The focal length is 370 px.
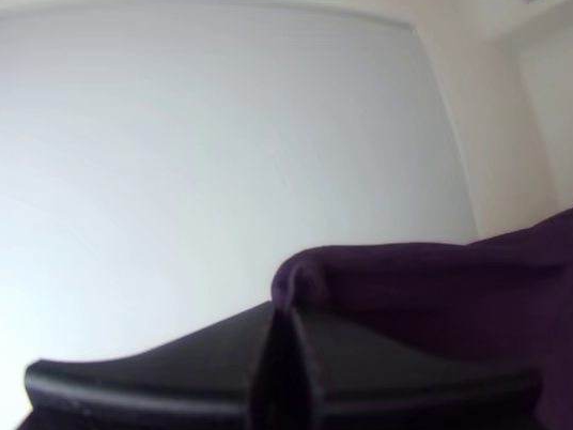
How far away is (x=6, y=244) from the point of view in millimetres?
590

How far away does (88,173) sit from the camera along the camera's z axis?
2.270 ft

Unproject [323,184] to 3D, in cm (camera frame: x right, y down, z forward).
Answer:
(9.3, -7.7, 92.8)

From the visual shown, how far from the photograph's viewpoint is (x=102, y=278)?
66.7cm

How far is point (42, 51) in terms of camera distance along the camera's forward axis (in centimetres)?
67.5

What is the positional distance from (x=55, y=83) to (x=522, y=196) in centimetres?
173.8

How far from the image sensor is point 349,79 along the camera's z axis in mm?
1038

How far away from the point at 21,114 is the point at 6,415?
652 mm

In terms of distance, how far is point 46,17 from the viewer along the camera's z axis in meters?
0.687

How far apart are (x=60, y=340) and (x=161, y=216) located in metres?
0.341

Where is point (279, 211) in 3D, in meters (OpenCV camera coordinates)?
(-0.016, -0.009, 0.861)

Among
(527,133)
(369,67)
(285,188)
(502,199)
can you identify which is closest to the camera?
(285,188)

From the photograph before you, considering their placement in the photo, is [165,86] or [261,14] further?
[261,14]

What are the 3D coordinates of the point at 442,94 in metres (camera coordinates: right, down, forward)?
(0.579, -0.446, 1.234)

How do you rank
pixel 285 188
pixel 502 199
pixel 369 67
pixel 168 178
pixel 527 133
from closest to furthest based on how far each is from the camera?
1. pixel 168 178
2. pixel 285 188
3. pixel 369 67
4. pixel 502 199
5. pixel 527 133

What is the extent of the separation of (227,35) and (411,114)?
63.0 centimetres

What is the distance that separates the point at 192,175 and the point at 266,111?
0.256 m

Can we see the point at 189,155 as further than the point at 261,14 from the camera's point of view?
No

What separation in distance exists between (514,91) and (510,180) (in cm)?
56.7

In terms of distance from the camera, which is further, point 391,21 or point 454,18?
point 454,18

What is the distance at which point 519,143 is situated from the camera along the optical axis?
146.6cm

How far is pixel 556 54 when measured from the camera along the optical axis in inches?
59.34

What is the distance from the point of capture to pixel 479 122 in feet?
4.337
